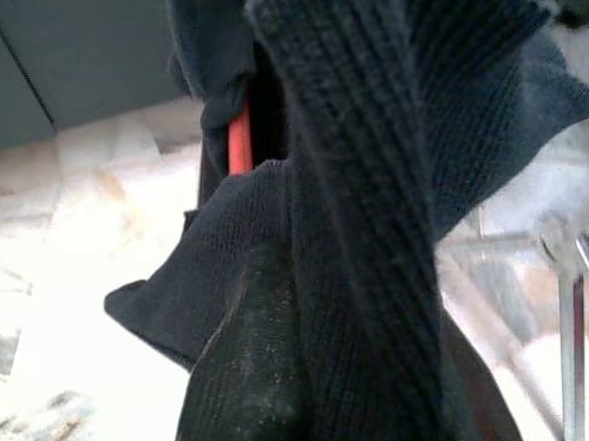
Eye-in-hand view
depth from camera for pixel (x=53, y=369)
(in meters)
About 0.802 m from the camera.
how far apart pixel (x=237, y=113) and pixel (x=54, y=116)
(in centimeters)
Just about 78.9 cm.
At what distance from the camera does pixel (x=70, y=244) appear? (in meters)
Around 0.949 m.
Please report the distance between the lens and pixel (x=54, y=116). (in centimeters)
Maybe 81.6 cm.
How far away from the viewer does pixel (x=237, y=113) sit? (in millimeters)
The camera is 150 mm from pixel (x=237, y=113).
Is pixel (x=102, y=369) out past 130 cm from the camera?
No.
